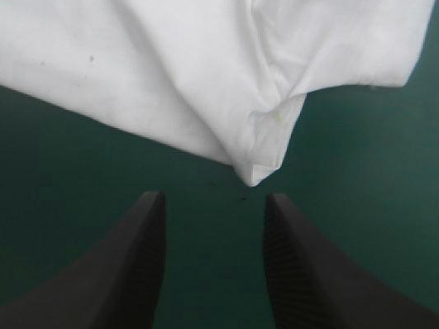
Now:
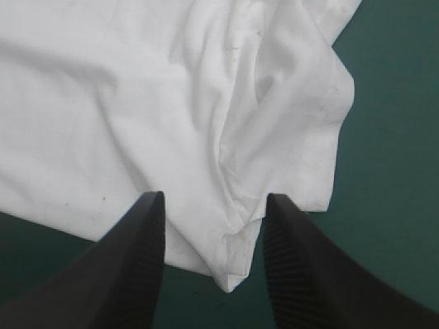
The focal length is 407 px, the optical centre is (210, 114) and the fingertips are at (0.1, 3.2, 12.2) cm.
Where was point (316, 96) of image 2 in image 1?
out of view
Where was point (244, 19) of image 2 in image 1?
out of view
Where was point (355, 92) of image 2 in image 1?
out of view
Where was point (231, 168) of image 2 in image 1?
[271, 15]
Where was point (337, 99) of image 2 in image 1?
out of view
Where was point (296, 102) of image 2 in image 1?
out of view
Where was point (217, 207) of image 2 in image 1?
[245, 75]
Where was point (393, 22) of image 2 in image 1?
out of view
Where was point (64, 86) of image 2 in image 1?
out of view
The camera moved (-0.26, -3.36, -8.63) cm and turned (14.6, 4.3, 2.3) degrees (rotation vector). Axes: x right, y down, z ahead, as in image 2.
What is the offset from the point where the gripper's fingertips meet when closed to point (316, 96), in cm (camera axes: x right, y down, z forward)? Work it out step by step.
Match in image 1: out of view, so can't triangulate
Depth ≈ 27.5 cm
Right of the camera = (x - centre x) * depth / focal length = (316 - 210) * 27.5 / 407 = 7.2 cm
Down from the camera = (y - centre y) * depth / focal length = (96 - 114) * 27.5 / 407 = -1.2 cm
Offset = (right, down, depth) - fingertips = (7.2, -1.2, 27.5) - (0.1, 3.2, 12.2) = (7.1, -4.4, 15.3) cm
Between the fingers? no
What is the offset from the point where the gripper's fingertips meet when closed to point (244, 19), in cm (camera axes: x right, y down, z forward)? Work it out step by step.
Match in image 1: out of view, so can't triangulate
Depth ≈ 29.5 cm
Right of the camera = (x - centre x) * depth / focal length = (244 - 210) * 29.5 / 407 = 2.5 cm
Down from the camera = (y - centre y) * depth / focal length = (19 - 114) * 29.5 / 407 = -6.9 cm
Offset = (right, down, depth) - fingertips = (2.5, -6.9, 29.5) - (0.1, 3.2, 12.2) = (2.4, -10.1, 17.3) cm
Between the fingers? no
